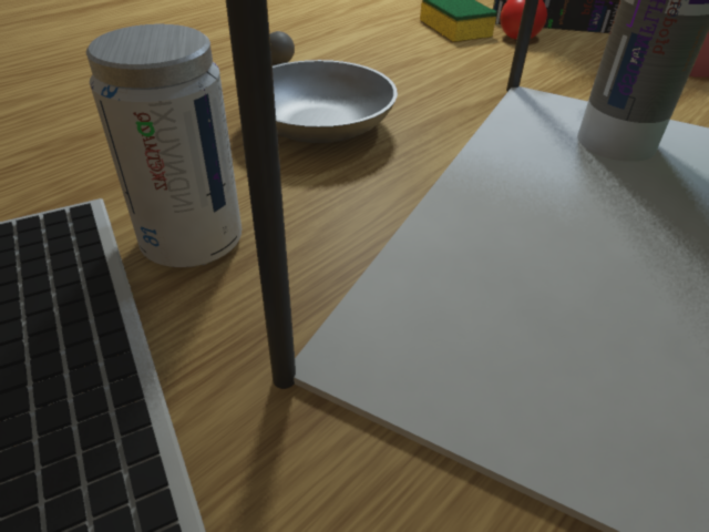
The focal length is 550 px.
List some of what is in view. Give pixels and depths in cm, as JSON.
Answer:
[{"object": "jar", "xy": [167, 140], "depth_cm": 33.6}, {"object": "bowl", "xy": [329, 100], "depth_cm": 61.7}, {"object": "ball", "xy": [281, 48], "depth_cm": 67.9}]

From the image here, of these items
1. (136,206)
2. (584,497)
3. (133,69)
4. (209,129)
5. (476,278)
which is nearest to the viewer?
(584,497)

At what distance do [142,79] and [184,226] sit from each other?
0.339ft

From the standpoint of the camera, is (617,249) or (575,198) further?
(575,198)

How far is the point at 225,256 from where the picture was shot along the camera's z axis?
0.421 meters

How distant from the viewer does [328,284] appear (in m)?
0.400

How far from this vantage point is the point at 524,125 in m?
0.581

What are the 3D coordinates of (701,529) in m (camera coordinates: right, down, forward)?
(0.168, 0.128, 0.266)

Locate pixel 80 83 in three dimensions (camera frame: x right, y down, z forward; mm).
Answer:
(-325, -216, 651)

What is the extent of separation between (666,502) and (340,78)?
1.666ft

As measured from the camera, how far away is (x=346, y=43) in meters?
0.770

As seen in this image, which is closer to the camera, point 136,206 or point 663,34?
point 136,206

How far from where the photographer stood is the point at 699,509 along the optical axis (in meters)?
0.274

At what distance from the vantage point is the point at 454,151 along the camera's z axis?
0.550m

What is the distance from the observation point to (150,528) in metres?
0.251

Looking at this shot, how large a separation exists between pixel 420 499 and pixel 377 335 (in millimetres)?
107

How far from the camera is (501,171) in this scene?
51.1 cm

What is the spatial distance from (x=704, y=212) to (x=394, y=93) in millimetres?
301
